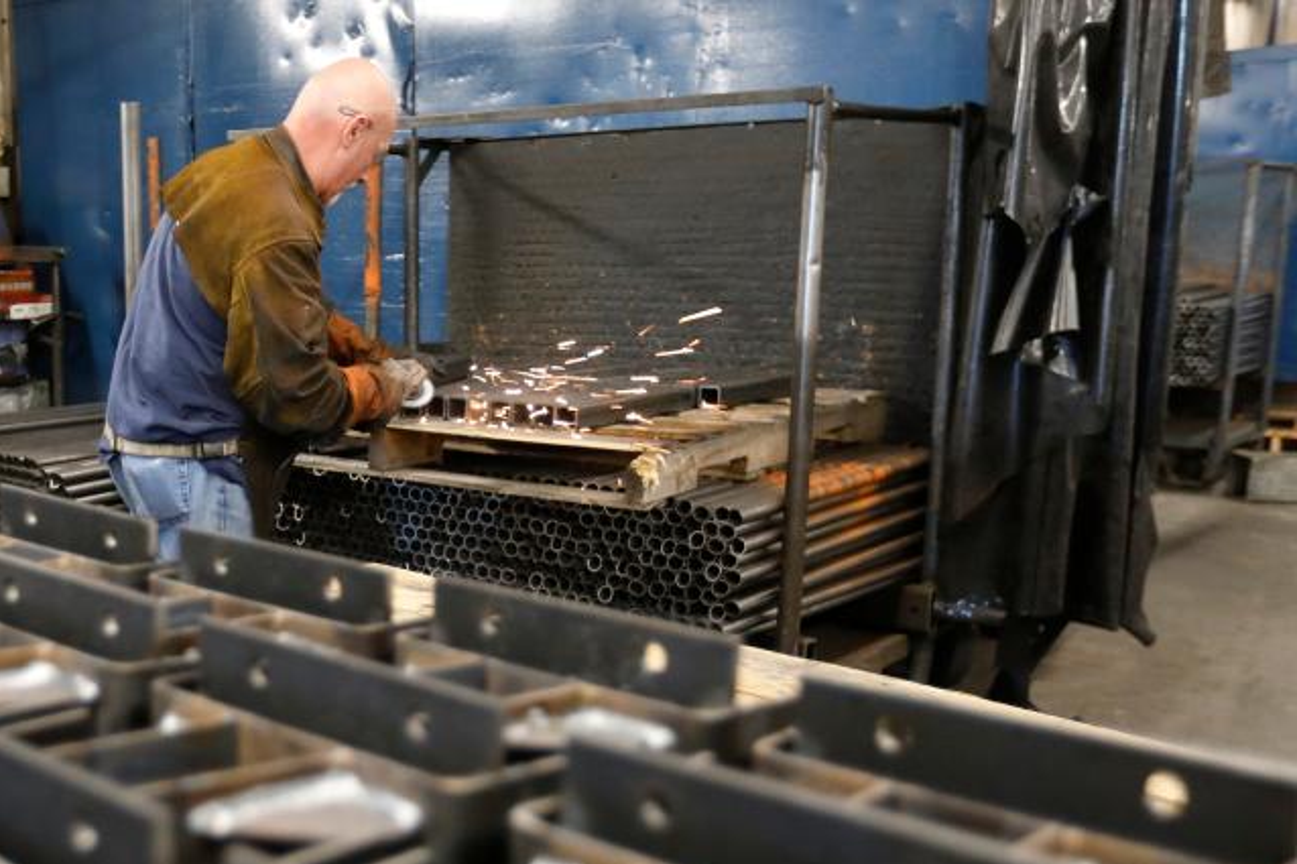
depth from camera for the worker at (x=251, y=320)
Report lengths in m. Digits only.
4.099

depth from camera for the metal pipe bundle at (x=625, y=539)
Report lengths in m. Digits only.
4.747

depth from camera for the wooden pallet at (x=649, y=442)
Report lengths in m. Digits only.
4.556

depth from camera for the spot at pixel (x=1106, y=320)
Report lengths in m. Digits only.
4.822

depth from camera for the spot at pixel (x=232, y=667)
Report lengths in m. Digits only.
2.572

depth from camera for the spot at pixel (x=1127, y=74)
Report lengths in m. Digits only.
4.710

